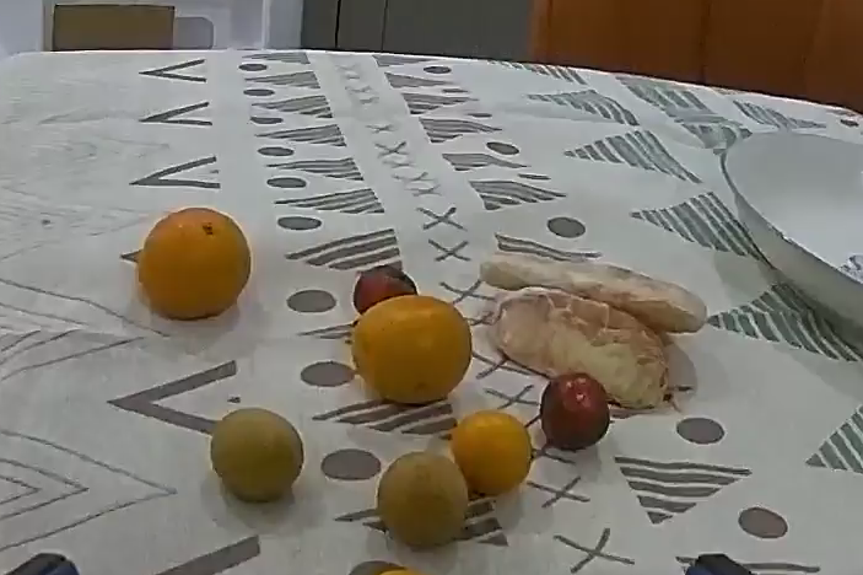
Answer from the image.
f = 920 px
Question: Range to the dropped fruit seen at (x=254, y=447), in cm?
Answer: Close to 25.5 cm.

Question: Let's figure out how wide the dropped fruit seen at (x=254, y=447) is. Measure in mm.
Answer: About 26 mm.

